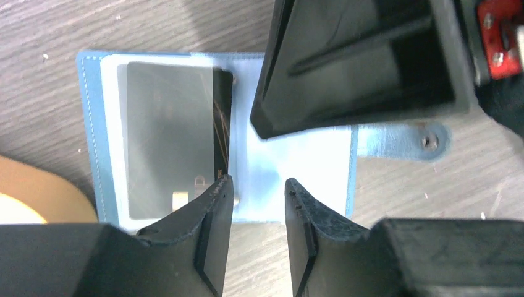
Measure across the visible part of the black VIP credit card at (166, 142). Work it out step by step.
Physical span: about 5.7 cm
Edge pixels: (126, 140), (228, 146)
Span in pixels = sqrt((228 - 126)^2 + (146 - 140)^2) = 102 px
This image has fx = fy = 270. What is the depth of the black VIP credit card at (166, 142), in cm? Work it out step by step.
Depth = focal length * physical span / span in pixels = 270 * 5.7 / 102 = 15.1 cm
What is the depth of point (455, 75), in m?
0.06
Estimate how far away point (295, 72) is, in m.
0.10
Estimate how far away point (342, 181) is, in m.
0.18
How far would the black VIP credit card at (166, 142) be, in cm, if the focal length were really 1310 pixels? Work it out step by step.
Depth = focal length * physical span / span in pixels = 1310 * 5.7 / 102 = 73.2 cm
